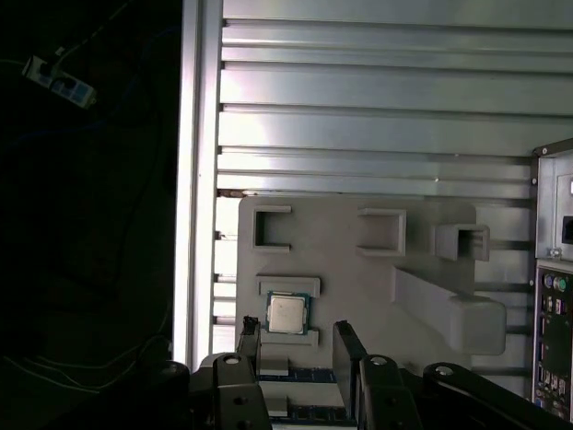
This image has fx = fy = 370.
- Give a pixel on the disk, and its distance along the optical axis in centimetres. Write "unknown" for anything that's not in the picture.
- unknown
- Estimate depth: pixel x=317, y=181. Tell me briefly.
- It's 34.0 cm away.
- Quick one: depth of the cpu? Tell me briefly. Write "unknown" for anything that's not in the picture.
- Maybe 31.9 cm.
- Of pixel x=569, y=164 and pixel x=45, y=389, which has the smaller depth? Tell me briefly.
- pixel x=569, y=164
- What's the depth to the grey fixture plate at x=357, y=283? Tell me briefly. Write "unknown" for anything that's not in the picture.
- Close to 33.2 cm.
